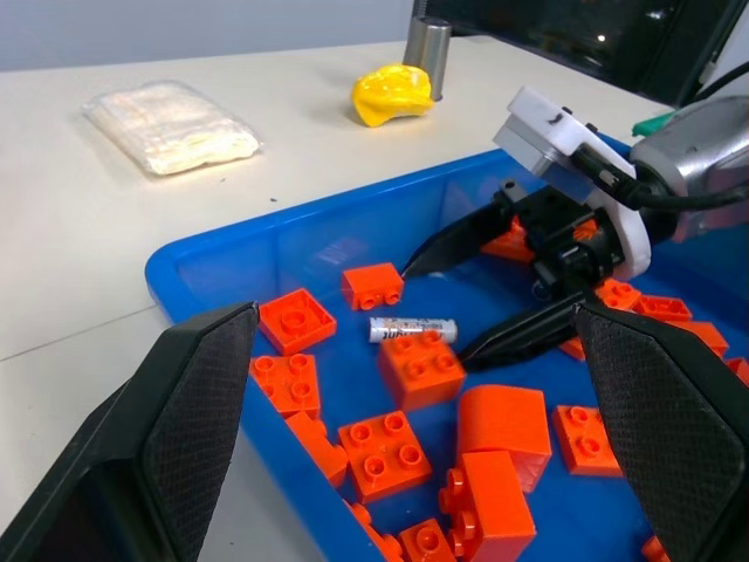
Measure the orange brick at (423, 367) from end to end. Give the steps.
Physical size ≈ 3.3 cm
Edges: (387, 380), (455, 357)
Apparent size = √((455 - 387)² + (380 - 357)²) = 72 px
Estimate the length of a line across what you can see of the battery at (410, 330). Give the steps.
Physical size ≈ 4.5 cm
Edges: (369, 330), (458, 330)
Apparent size = 458 - 369 = 89 px
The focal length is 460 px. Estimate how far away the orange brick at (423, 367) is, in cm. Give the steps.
Distance = focal length · physical size / apparent size = 460 · 3.3 / 72 = 21.1 cm
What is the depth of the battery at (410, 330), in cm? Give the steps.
Distance = focal length · physical size / apparent size = 460 · 4.5 / 89 = 23.3 cm
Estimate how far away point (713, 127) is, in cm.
21.8
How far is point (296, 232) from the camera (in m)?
0.223
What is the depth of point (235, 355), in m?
0.087
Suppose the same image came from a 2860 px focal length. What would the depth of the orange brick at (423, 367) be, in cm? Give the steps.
Distance = focal length · physical size / apparent size = 2860 · 3.3 / 72 = 131.1 cm
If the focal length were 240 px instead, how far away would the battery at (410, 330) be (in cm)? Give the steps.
Distance = focal length · physical size / apparent size = 240 · 4.5 / 89 = 12.1 cm
